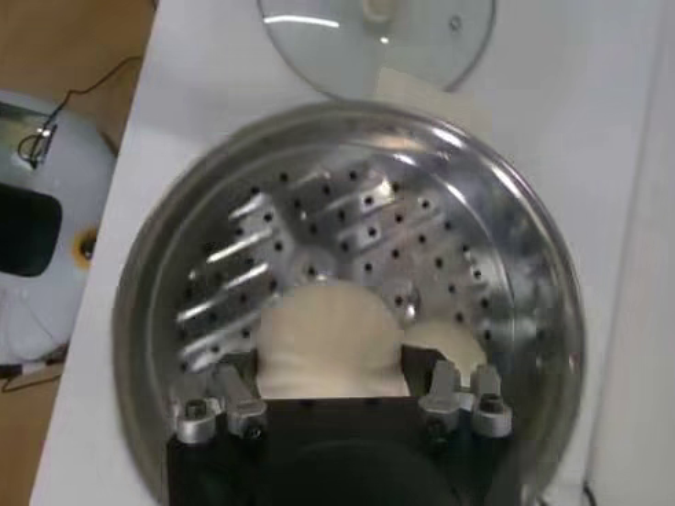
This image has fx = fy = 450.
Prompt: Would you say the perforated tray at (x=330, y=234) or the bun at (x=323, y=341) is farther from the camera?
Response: The perforated tray

